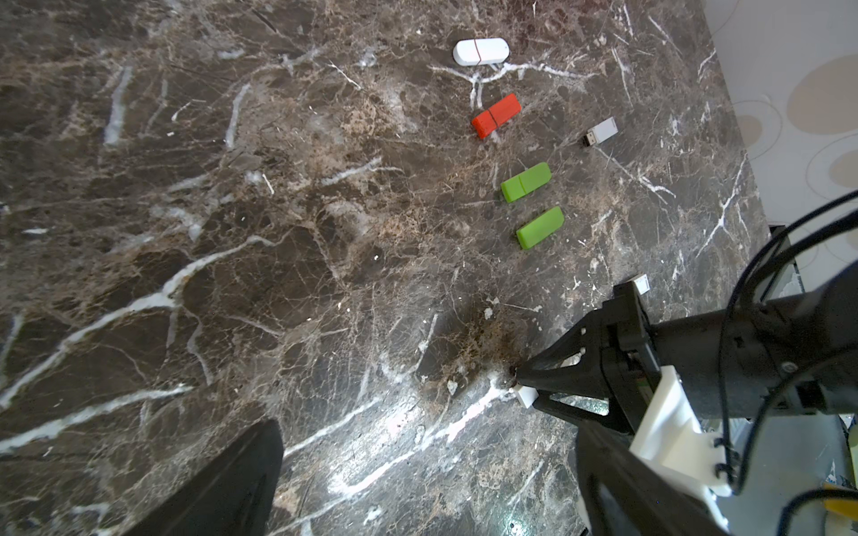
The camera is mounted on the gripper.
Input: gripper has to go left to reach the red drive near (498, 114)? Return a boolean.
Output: False
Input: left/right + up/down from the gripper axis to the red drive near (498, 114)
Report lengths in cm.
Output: 6.6 to the right and 8.2 up
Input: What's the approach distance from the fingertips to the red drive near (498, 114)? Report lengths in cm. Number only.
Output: 23.2
